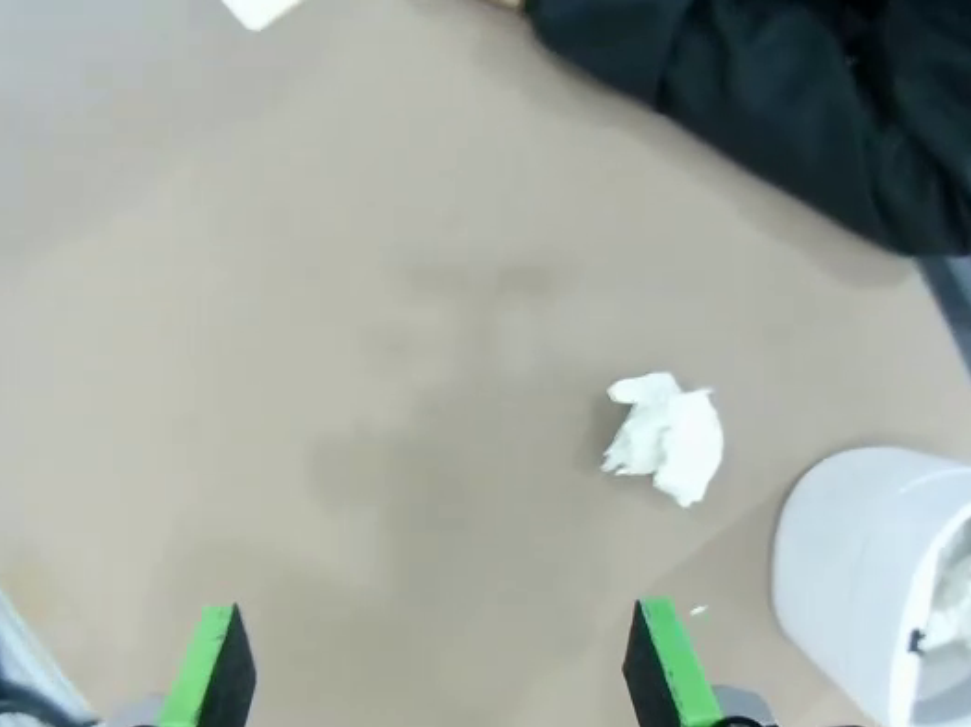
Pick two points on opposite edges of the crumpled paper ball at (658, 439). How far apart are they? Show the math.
Actual span ~ 5.3 cm
Endpoints: (644, 476), (680, 385)
Span in the image = sqrt((680 - 644)**2 + (476 - 385)**2) = 98 px
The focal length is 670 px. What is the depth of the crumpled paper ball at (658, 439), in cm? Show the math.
Depth = focal length * actual span / span in the image = 670 * 5.3 / 98 = 36.2 cm
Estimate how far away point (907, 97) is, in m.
0.259
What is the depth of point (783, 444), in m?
0.362
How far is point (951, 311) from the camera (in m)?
0.912
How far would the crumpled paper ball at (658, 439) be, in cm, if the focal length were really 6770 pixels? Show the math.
Depth = focal length * actual span / span in the image = 6770 * 5.3 / 98 = 366.1 cm
